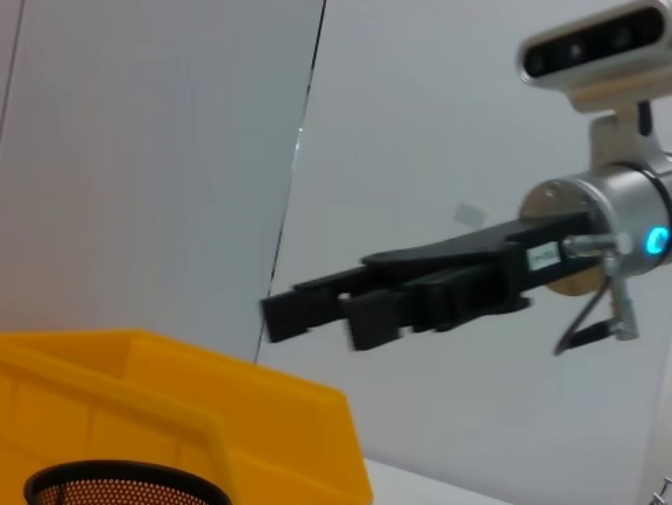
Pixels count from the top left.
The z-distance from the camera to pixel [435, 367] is 846 mm.
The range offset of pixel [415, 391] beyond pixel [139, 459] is 400 mm.
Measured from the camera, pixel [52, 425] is 483 mm away.
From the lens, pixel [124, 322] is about 676 mm away.
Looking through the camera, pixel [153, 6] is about 638 mm away.
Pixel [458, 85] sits 848 mm from the camera.
